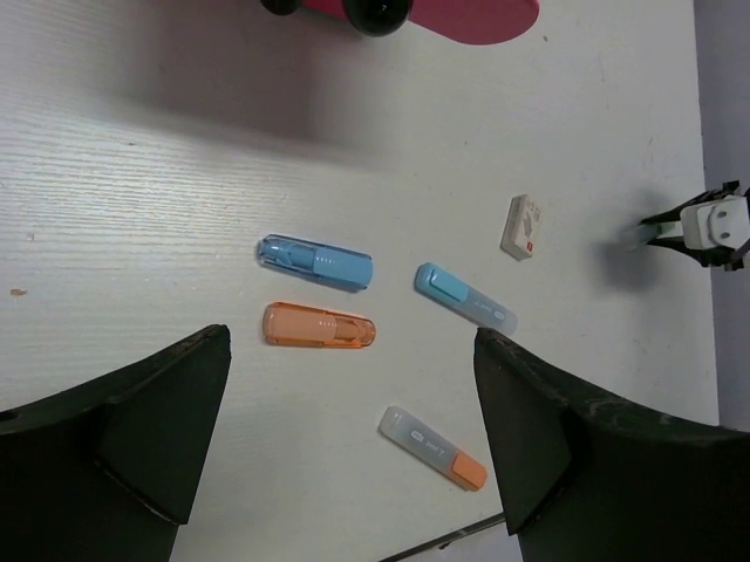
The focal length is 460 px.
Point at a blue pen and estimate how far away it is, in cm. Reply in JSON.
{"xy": [443, 287], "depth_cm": 37.6}
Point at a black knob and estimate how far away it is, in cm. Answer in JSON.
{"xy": [376, 18], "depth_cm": 19.0}
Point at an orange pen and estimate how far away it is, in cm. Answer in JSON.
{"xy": [290, 324], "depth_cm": 30.3}
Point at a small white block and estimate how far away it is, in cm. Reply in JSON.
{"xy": [524, 217], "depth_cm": 43.4}
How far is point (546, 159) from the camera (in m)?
0.484
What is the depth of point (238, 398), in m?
0.295
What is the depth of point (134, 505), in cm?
9.1
